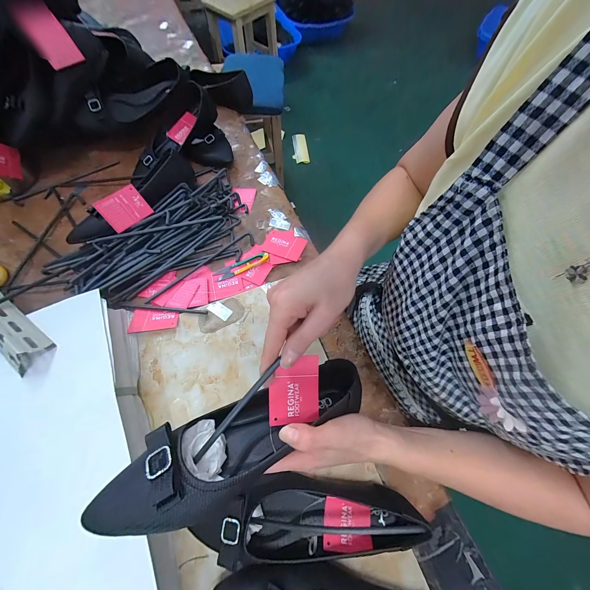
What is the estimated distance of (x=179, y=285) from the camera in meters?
0.441

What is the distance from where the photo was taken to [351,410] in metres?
0.262

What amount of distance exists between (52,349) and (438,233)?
1.515 ft

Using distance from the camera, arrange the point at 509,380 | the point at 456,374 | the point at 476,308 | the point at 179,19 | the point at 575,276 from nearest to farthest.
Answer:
1. the point at 575,276
2. the point at 509,380
3. the point at 476,308
4. the point at 456,374
5. the point at 179,19

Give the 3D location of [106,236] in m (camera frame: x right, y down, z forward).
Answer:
(-0.318, -0.099, 0.432)

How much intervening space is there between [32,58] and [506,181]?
0.689 m

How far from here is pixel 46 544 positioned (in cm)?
27.5

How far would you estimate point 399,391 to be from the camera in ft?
1.280

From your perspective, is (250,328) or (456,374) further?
(250,328)

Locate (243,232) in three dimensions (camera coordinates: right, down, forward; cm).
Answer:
(-9.8, -11.9, 48.8)

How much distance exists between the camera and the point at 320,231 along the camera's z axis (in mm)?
1993

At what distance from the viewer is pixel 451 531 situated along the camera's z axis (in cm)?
32.3

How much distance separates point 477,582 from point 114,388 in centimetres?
49.8

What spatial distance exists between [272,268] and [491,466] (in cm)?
38.0

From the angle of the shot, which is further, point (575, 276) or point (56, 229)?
point (56, 229)

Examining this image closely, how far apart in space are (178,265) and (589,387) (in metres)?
0.504

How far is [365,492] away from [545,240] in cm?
31.0

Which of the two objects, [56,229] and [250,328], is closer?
[250,328]

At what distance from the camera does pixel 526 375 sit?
0.169 metres

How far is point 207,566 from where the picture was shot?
29.6 centimetres

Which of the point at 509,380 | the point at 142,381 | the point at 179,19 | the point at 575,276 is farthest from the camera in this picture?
the point at 179,19

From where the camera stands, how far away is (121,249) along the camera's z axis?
0.433 meters

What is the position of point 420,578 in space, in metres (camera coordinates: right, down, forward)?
(0.145, 0.329, 0.297)
